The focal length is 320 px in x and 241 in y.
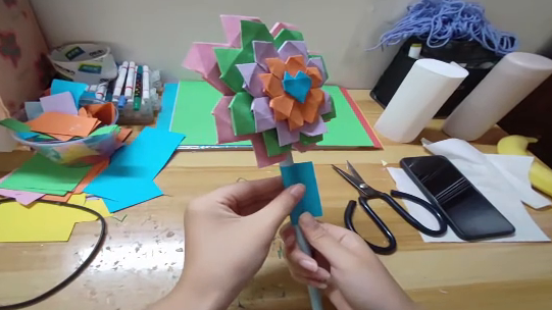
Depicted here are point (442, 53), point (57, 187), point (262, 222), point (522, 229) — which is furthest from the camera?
point (442, 53)

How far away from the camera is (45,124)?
346 millimetres

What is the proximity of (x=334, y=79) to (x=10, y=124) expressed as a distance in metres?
0.509

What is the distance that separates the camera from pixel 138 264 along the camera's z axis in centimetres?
30.9

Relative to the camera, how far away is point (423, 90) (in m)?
0.430

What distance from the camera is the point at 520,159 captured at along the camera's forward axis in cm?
48.2

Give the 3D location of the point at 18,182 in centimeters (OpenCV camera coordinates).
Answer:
(-30.1, 4.2, 35.8)

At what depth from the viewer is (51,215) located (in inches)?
13.22

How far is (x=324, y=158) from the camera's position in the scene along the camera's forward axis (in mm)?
455

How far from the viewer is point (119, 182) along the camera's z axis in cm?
37.6

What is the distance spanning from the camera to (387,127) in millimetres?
507

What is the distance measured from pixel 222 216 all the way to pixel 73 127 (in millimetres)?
249

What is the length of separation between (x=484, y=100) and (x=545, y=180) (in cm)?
16.3

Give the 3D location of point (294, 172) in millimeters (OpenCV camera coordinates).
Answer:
(13, 18, 249)

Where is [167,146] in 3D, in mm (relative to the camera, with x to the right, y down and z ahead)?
(-149, -15, 429)

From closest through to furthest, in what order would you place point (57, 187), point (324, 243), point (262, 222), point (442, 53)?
point (262, 222) → point (324, 243) → point (57, 187) → point (442, 53)

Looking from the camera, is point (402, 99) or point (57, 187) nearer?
point (57, 187)

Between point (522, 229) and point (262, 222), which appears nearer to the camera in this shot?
point (262, 222)

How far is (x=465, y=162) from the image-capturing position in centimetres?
47.1

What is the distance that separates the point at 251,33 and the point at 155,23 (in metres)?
0.342

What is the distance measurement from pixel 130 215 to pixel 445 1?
1.816 feet

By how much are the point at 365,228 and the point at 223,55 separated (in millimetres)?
298

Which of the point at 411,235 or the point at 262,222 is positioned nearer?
the point at 262,222
